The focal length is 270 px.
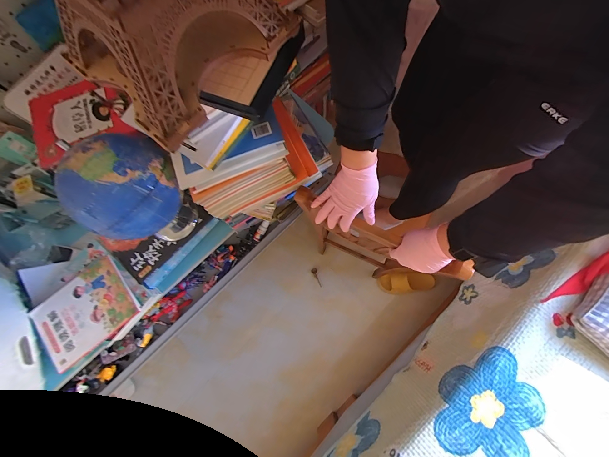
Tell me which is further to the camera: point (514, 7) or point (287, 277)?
point (287, 277)

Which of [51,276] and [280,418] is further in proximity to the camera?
[280,418]

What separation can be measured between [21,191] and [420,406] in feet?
3.57

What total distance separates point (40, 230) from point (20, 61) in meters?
0.37

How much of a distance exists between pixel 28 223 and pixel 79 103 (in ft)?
0.99

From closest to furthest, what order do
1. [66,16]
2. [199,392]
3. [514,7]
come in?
[66,16]
[514,7]
[199,392]

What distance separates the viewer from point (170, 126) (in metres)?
0.29

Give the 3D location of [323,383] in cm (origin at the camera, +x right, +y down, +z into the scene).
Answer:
(8.2, 69.7, 120.1)

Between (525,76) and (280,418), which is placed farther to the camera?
(280,418)

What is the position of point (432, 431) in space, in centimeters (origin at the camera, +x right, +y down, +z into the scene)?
(29.5, 46.9, 61.6)

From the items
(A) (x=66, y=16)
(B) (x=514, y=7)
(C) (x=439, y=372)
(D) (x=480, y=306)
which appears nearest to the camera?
(A) (x=66, y=16)

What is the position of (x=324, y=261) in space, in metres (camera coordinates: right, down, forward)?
(0.103, 0.168, 1.364)

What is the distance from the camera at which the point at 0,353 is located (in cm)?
48.8

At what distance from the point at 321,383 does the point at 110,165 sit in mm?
1182

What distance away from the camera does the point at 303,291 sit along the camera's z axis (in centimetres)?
134.5

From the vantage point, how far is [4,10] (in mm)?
501

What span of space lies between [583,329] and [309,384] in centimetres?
97.3

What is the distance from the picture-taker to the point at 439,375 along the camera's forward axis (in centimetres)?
71.6

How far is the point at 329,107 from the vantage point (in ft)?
4.74

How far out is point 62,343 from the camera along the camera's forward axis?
0.56 m

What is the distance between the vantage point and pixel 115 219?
0.43m

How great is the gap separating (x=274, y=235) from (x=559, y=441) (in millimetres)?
824

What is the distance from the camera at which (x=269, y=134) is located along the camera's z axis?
18.39 inches
